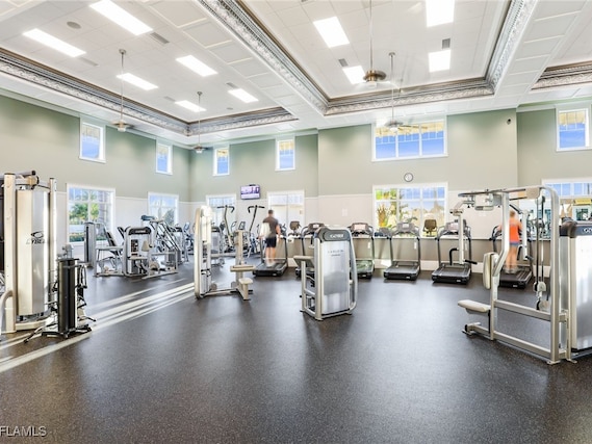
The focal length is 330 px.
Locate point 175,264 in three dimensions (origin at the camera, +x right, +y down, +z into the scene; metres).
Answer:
(-3.27, 1.16, 9.11)

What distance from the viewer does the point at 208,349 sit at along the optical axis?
11.8ft

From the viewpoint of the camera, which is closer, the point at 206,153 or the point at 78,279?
the point at 78,279

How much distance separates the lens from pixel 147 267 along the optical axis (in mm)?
8791

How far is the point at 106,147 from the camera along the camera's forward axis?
11.3 m

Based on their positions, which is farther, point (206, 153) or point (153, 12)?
point (206, 153)

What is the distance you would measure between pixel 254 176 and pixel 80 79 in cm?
634

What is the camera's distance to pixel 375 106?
9.23 meters

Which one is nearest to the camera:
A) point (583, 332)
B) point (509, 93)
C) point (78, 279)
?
point (583, 332)

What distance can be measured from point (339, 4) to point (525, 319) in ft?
17.9

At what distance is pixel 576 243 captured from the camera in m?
3.02

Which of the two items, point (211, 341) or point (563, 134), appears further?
point (563, 134)

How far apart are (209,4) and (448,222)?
7.82 meters

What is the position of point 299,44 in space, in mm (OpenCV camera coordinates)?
(69, -3556, 6604)

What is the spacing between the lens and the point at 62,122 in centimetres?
998

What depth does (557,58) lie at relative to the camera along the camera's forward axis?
7.11 meters

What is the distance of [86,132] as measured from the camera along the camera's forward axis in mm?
10764

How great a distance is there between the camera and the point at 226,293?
6228mm

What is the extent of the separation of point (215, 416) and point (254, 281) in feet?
17.9

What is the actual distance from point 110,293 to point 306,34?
623cm

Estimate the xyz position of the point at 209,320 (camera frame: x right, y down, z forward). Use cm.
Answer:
(-120, 138, 465)

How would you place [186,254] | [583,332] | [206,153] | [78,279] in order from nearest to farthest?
[583,332], [78,279], [186,254], [206,153]

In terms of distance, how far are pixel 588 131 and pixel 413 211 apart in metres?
5.16
